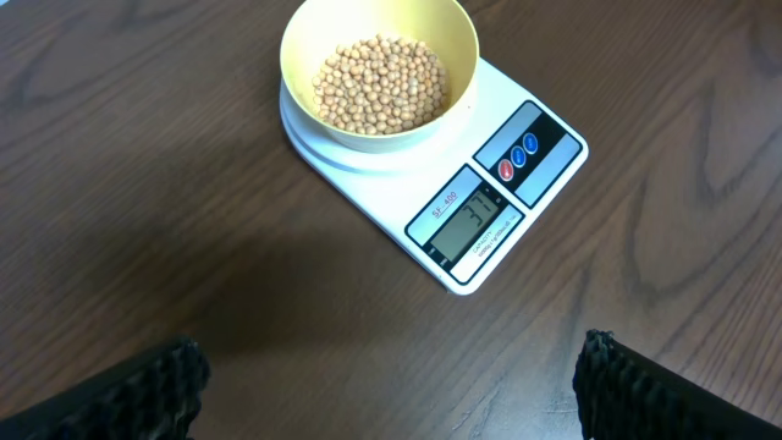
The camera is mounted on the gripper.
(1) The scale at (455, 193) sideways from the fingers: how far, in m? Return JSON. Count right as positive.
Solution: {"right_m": 0.042}
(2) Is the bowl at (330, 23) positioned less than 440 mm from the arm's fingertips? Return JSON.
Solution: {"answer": true}
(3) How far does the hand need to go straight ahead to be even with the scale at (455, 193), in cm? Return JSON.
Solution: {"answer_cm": 18.1}
